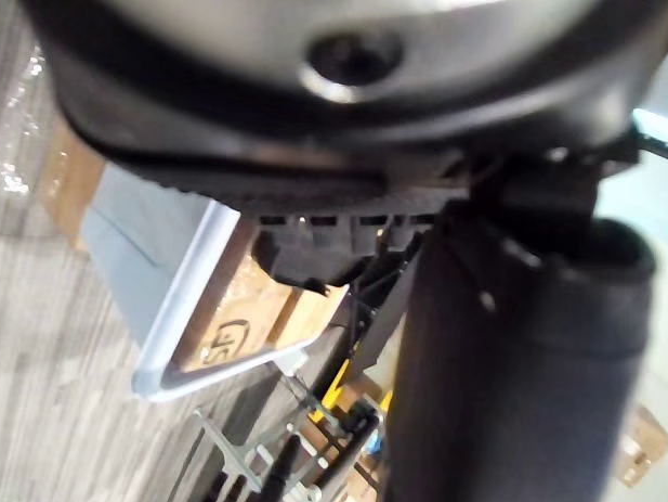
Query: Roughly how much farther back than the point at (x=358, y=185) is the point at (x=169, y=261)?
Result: about 34.4 cm
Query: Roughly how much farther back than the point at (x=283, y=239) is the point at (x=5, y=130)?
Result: about 53.1 cm
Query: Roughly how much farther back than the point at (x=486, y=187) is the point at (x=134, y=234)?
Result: about 40.8 cm
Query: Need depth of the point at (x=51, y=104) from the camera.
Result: about 57.5 cm
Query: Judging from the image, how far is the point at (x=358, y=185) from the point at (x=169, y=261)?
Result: about 40.0 cm
